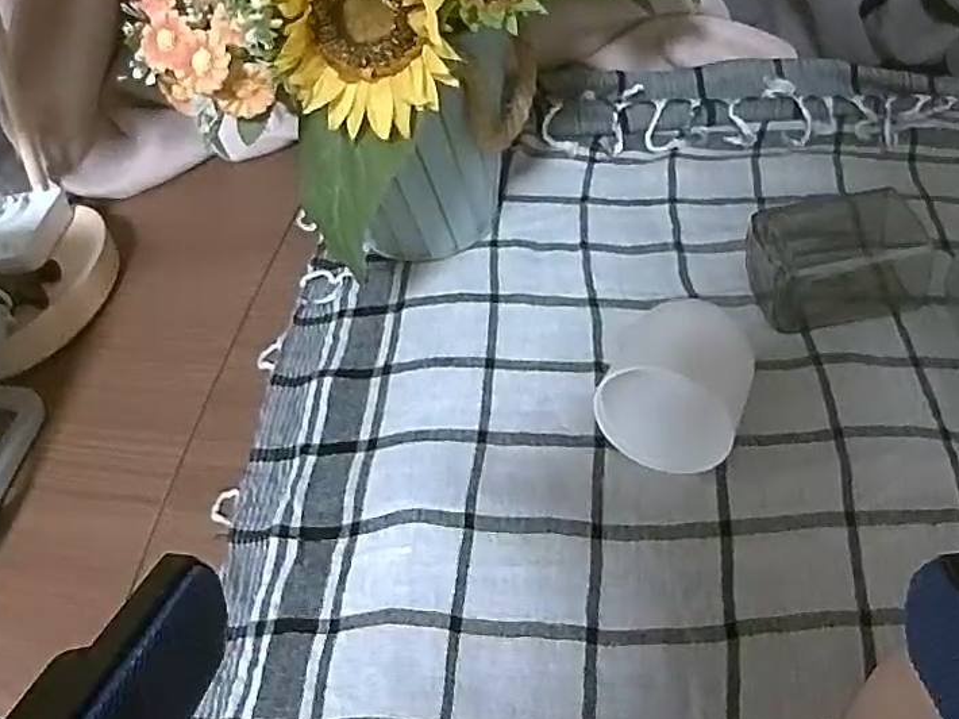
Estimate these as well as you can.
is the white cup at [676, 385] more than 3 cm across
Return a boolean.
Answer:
true
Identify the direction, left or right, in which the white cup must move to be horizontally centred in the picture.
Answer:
left
